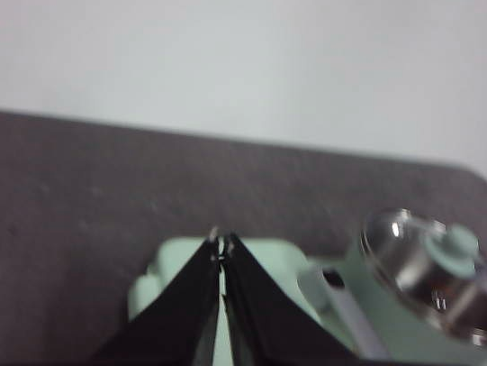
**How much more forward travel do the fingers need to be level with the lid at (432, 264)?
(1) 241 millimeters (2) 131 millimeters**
(1) 241 millimeters

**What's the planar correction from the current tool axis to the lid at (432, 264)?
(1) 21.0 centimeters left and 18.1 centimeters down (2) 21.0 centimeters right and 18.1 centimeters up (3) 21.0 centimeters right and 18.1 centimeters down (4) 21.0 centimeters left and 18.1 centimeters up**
(3) 21.0 centimeters right and 18.1 centimeters down

